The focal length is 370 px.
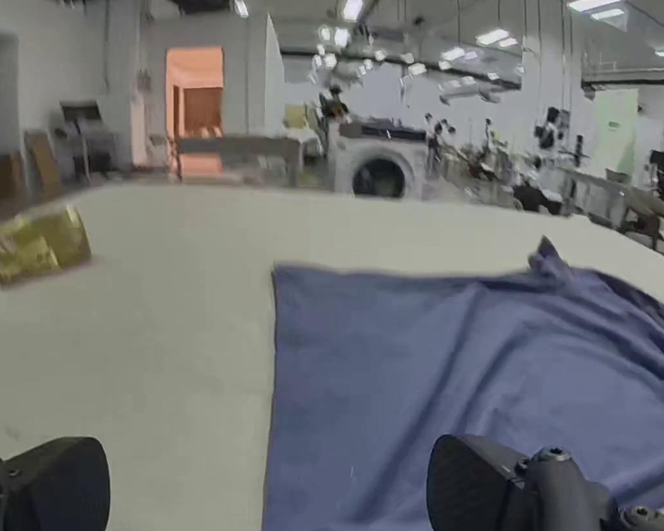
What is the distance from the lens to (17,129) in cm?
357.1

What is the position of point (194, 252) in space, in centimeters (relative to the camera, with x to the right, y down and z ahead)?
(-22.0, -2.1, 56.1)

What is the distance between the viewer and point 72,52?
4.371m

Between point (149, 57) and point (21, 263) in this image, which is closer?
point (21, 263)

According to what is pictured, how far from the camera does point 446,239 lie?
0.778 meters

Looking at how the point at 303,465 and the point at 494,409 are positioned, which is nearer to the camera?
the point at 303,465

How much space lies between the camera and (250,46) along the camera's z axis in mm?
6045

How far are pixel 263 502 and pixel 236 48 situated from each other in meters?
7.398

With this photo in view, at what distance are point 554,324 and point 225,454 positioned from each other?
0.440 meters

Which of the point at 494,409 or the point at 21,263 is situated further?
the point at 21,263

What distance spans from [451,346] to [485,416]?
103 millimetres

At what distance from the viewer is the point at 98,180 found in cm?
478.0

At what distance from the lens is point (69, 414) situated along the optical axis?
21.5cm

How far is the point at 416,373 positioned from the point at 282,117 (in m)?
7.736

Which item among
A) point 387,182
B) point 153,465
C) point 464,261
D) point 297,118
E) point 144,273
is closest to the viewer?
point 153,465

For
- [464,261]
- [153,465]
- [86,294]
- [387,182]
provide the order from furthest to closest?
[387,182] > [464,261] > [86,294] > [153,465]

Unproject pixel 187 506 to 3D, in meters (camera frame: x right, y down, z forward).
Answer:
(-0.082, 0.148, 0.179)

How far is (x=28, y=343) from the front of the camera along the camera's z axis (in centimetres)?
27.4

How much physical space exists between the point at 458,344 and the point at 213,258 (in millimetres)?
372

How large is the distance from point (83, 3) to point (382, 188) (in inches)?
260.57

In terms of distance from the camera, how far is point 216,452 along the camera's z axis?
222 mm

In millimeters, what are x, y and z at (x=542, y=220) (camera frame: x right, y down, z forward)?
(742, -155, 1163)

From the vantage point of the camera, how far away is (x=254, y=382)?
29.8cm
